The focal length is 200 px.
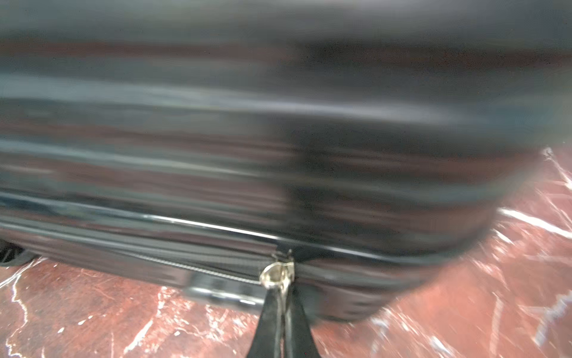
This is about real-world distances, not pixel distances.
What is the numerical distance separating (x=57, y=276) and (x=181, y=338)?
15.5 cm

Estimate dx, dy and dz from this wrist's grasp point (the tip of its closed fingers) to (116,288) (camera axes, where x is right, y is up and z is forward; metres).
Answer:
(-0.162, -0.050, 0.100)

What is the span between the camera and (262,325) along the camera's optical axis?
69 mm

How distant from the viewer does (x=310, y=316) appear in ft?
0.555

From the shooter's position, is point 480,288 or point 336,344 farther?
point 480,288

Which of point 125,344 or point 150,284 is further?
point 150,284

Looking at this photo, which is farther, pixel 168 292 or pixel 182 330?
pixel 168 292

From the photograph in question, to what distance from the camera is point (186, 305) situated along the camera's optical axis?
0.182 m

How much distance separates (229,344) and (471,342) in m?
0.191

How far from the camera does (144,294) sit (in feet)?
0.624

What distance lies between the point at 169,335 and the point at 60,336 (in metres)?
0.094

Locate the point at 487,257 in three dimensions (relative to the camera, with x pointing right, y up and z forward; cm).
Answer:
(20.6, -7.5, 20.0)

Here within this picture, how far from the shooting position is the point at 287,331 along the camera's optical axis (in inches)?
2.70

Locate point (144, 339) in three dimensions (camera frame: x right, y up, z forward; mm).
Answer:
(-114, -126, 167)

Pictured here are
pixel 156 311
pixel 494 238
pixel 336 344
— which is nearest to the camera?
pixel 336 344

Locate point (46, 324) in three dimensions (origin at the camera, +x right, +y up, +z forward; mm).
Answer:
(-207, -122, 177)

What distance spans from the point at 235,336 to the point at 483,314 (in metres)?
0.209

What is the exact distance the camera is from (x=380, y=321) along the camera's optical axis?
16.8 centimetres

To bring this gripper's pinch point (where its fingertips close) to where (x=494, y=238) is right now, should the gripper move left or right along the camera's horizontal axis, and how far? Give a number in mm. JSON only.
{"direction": "right", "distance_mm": 226}

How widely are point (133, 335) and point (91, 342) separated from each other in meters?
0.034

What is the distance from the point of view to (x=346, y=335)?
0.534ft

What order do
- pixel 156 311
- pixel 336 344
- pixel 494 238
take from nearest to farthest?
1. pixel 336 344
2. pixel 156 311
3. pixel 494 238

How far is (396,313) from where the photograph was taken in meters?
0.172

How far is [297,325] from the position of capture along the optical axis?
67 mm

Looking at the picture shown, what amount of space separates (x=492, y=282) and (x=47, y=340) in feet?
1.295

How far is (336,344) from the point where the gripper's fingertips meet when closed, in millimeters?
106
